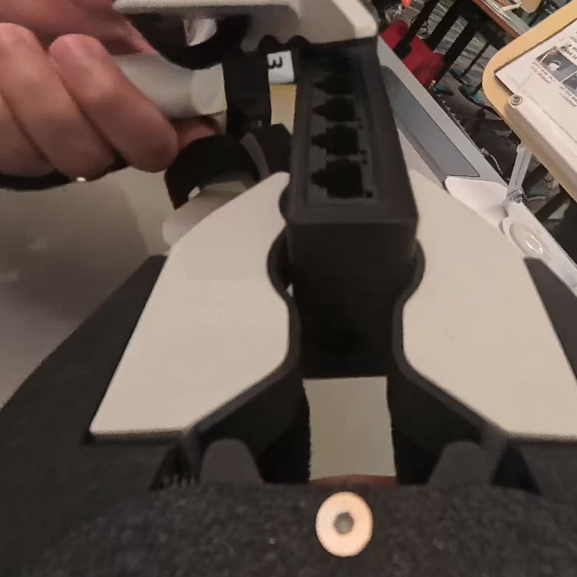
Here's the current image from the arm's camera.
farther from lens, the point at <89, 270> or the point at <454, 337> ... The point at <89, 270>.
Distance (the point at <454, 337>, the point at <160, 448>) ... 4.7 centimeters.
direct distance the point at <340, 180>–the point at <59, 305> ... 19.3 centimeters.
point-to-point distance the point at <35, 295>–the point at <89, 270> ... 2.7 centimeters.
distant one of the point at <160, 448>, the point at <59, 305> ... The point at <59, 305>.
